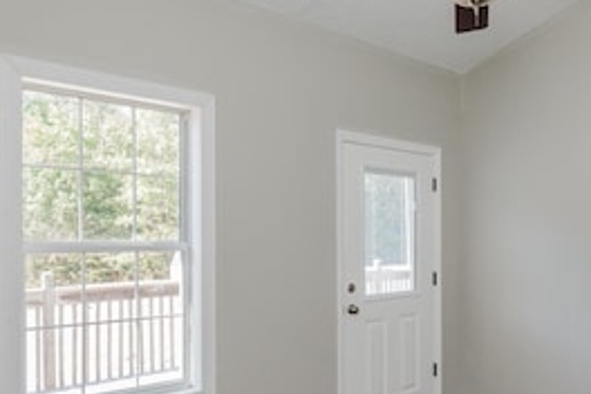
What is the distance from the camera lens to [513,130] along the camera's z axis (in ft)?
13.5

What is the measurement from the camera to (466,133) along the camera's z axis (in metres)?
4.55

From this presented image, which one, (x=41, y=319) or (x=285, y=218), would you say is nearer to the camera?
(x=41, y=319)

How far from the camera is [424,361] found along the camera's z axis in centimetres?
423

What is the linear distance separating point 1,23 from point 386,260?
2.60m

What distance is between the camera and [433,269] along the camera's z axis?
4.33 m

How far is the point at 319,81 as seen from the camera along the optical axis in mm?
3807

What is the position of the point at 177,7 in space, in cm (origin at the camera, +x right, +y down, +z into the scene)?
(-56, -99, 331)

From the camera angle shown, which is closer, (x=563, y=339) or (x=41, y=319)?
(x=41, y=319)

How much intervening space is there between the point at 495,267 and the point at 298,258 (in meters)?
1.68

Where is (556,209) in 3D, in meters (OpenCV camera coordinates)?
(1.92, 0.08, 3.73)

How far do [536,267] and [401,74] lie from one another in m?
1.79

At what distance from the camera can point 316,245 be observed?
3726mm

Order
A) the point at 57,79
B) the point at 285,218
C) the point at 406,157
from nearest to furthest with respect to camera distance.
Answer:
the point at 57,79, the point at 285,218, the point at 406,157

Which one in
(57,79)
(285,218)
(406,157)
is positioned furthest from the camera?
(406,157)

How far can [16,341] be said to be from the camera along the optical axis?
278cm

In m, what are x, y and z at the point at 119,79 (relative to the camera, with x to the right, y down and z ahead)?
(-0.80, -0.56, 3.09)

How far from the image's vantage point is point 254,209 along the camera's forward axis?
3479mm

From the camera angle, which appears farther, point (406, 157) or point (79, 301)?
point (406, 157)

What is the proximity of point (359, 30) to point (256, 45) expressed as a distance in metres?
0.76

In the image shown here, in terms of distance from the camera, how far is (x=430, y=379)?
4252 mm

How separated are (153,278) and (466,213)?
100 inches

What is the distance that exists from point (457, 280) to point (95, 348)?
275cm
